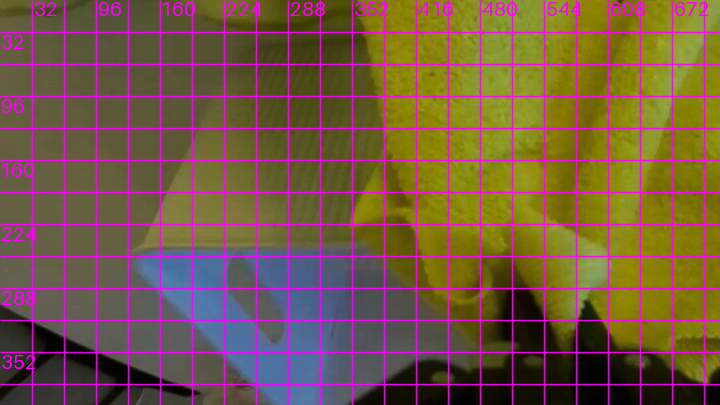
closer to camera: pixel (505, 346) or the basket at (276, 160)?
pixel (505, 346)

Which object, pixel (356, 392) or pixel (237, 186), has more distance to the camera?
pixel (356, 392)

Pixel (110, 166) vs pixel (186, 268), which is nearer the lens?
pixel (186, 268)

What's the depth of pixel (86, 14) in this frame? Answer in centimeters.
43.3 cm

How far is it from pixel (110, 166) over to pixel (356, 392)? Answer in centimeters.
27.4 cm

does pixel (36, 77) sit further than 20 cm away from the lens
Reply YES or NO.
YES

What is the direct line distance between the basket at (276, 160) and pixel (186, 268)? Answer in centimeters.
10.3 cm

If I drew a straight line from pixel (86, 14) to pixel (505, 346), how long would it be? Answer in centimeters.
38.6 cm

